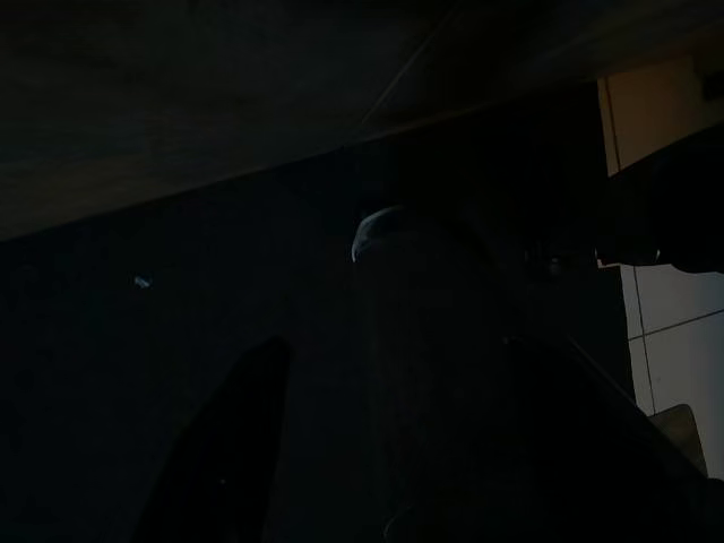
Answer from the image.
camera-to-point <591, 306> minus camera-to-point <704, 516>?
(a) 1327 mm
(b) 612 mm
(c) 901 mm
(b)
Find the real distance, not the image one, between point <147, 275> and point <266, 294>.
(a) 104 mm
(b) 154 mm
(c) 70 mm
(d) 227 mm
(b)
Give the depth of point <226, 257> relative to the camera.
(a) 386 mm
(b) 604 mm
(c) 1485 mm
(d) 947 mm
(b)
I want to know how far point <147, 275> is from the camera.
(a) 596 mm
(b) 373 mm
(a)
Camera distance of point <266, 294>?
(a) 213 mm
(b) 363 mm
(c) 618 mm
(d) 125 mm
(c)
Point <591, 306> from point <379, 141>, distance?
(a) 181 mm
(b) 395 mm
(b)
How far does point <212, 341> lie from the point of view of this shot?
(a) 619 mm
(b) 284 mm
(a)
